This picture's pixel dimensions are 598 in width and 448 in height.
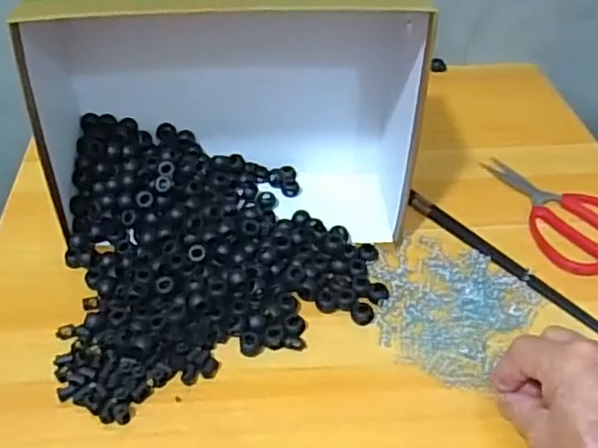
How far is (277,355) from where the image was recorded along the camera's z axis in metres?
0.49

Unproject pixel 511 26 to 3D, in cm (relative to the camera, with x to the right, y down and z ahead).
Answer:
(24.7, -23.2, 78.0)

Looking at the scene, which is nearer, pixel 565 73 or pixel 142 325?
pixel 142 325

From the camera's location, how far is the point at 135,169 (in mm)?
577

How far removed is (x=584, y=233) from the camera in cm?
59.0

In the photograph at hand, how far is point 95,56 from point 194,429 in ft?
1.04

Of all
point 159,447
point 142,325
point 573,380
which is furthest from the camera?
point 142,325

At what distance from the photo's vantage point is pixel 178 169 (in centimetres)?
58.9

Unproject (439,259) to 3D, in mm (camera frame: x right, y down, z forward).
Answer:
(118, 30, 564)

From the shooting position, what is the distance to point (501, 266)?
556 mm

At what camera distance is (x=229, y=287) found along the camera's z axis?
0.51 m

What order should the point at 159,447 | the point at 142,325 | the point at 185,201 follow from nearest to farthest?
1. the point at 159,447
2. the point at 142,325
3. the point at 185,201

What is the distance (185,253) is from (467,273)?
0.23m

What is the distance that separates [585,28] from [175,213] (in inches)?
21.44

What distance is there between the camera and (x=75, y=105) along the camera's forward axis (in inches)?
22.83

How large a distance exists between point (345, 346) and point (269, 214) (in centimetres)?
14.5

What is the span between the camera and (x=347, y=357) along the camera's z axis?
19.39 inches

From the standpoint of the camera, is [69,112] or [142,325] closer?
[142,325]

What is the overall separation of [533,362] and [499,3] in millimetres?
496

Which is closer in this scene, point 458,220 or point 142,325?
point 142,325

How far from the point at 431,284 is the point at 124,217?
0.27 meters

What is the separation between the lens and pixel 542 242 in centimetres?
58.8

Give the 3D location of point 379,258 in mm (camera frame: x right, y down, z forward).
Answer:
(68, 29, 563)
